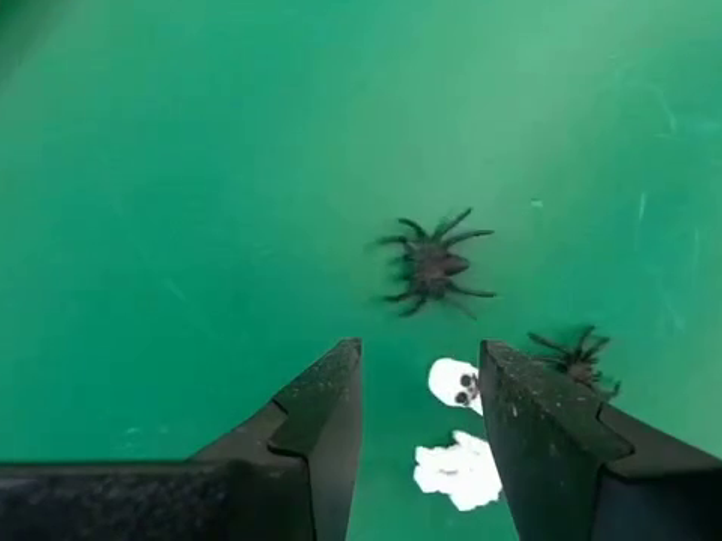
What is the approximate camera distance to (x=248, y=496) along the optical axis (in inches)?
1.48

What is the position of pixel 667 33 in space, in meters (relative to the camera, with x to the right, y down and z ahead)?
(0.098, -0.075, 0.151)

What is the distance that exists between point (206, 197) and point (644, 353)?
0.450 ft

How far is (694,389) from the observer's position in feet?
0.502

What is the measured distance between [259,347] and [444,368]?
0.050 metres

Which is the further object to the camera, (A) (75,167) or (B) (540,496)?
(A) (75,167)

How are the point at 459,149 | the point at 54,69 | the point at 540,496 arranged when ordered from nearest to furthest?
the point at 540,496 → the point at 54,69 → the point at 459,149

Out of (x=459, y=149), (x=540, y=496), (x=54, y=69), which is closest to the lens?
(x=540, y=496)

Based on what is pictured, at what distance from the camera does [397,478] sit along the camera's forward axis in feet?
0.430

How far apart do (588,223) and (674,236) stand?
0.033 meters

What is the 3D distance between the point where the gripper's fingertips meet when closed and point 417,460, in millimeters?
38

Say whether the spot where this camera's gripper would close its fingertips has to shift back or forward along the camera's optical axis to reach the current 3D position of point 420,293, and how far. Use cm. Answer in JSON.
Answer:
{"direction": "forward", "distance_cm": 2.3}

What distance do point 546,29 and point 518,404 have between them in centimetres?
11.5

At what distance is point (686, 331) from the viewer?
0.500ft

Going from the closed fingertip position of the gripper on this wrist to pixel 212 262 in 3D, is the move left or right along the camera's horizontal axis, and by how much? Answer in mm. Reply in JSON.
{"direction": "left", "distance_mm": 51}

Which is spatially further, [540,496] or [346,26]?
[346,26]

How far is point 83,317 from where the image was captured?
11.5 centimetres

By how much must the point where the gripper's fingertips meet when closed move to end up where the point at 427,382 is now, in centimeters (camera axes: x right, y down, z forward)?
(0.4, 1.1, 2.4)

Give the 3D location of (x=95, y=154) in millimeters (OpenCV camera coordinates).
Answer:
(-62, -27, 116)

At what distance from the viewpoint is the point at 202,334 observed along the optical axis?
12.1 centimetres

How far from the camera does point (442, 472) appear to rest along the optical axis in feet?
0.422

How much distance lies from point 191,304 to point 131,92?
5.3cm

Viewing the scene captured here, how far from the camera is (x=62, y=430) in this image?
114 mm

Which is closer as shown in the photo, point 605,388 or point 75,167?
point 75,167

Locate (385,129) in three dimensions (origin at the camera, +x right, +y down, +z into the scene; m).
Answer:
(0.007, -0.038, 0.131)

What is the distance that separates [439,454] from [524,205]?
0.074 m

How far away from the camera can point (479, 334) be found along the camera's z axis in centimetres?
13.6
